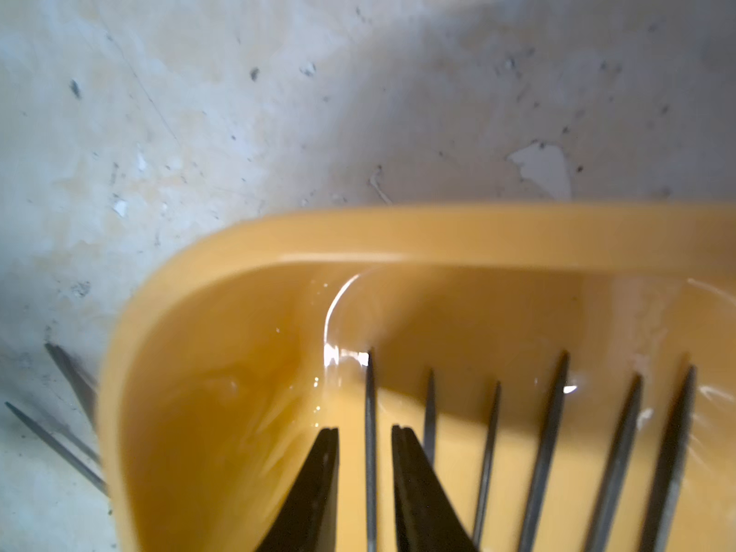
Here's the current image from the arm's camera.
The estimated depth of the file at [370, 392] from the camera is 4 inches.
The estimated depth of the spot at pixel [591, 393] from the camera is 4 inches.
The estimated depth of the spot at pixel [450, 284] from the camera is 4 inches.
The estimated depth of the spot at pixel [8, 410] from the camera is 7 inches.
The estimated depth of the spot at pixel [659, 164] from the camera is 3 inches.
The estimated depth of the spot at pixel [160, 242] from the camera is 5 inches.
